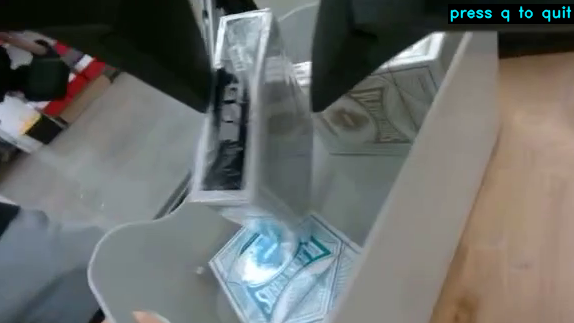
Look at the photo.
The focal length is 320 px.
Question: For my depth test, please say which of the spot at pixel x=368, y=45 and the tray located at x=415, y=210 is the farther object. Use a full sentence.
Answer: Of the spot at pixel x=368, y=45 and the tray located at x=415, y=210, the one sitting further away is the tray located at x=415, y=210.

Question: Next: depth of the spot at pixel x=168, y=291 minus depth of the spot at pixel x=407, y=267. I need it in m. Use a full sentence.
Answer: Subtracting the depth of the spot at pixel x=407, y=267 from that of the spot at pixel x=168, y=291 gives 0.064 meters.

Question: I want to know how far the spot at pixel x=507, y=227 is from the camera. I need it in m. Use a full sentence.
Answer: From the viewpoint of this photo, the spot at pixel x=507, y=227 is 0.136 meters away.

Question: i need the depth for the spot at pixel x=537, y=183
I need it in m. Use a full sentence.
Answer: The spot at pixel x=537, y=183 is at a depth of 0.140 meters.

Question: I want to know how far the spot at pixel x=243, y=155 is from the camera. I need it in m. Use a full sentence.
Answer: From the lens, the spot at pixel x=243, y=155 is about 0.091 meters away.

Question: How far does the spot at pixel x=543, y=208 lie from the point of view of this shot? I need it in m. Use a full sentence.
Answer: Looking through the camera, the spot at pixel x=543, y=208 is about 0.132 meters away.

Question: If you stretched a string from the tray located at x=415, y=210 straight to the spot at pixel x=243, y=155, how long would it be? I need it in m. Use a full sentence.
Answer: The actual distance between the tray located at x=415, y=210 and the spot at pixel x=243, y=155 is close to 0.056 meters.

